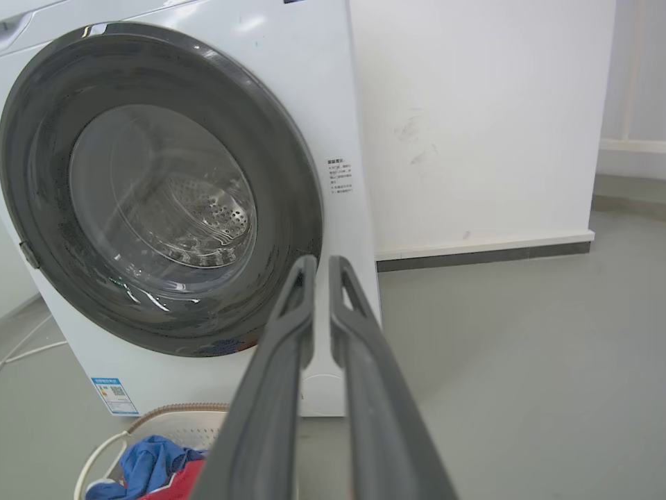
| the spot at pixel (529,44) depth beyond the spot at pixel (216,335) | 330 millimetres |
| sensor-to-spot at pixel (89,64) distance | 386 millimetres |
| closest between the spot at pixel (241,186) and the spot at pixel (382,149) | The spot at pixel (241,186) |
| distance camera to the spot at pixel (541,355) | 774 millimetres |
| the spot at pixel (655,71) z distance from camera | 1249 millimetres |
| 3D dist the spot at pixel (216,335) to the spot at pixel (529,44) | 996 millimetres |
